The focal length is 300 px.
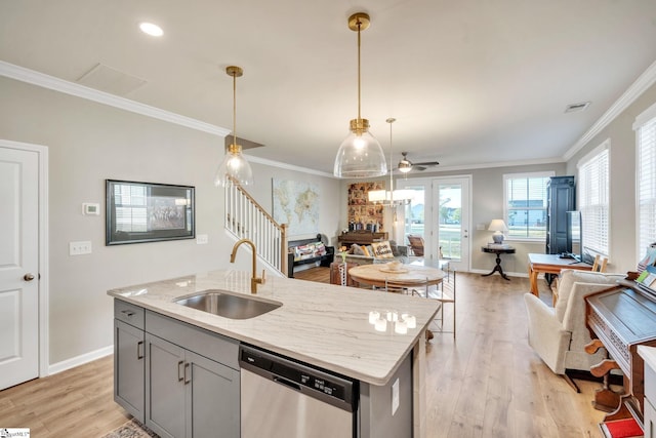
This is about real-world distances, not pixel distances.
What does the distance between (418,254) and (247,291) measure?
6.00 meters

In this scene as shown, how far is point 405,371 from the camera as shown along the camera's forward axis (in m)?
1.34

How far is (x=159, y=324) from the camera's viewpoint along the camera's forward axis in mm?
1712

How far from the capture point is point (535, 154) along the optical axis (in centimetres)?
574

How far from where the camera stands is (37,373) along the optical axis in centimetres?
256

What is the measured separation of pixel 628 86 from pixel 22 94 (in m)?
5.36

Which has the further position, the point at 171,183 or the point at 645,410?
the point at 171,183

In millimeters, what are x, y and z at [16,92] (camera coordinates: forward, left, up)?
(2451, 2580, 1046)

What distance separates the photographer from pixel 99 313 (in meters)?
2.93

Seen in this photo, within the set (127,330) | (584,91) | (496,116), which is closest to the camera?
(127,330)

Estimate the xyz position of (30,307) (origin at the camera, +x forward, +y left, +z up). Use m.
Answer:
(2.52, 2.53, -0.75)

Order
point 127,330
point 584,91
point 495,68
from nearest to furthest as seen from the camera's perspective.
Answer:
point 127,330 < point 495,68 < point 584,91

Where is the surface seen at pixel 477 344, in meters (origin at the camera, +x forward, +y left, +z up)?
(3.22, -1.63, -1.36)

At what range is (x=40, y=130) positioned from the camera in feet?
8.41

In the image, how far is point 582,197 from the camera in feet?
15.7

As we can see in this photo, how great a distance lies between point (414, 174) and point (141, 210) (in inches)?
245

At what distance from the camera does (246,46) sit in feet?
6.92

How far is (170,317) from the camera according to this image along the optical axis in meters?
1.65

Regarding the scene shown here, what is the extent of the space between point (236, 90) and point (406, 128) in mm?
2330

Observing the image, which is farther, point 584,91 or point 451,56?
point 584,91

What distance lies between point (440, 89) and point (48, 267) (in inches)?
154

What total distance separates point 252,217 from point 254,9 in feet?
11.0
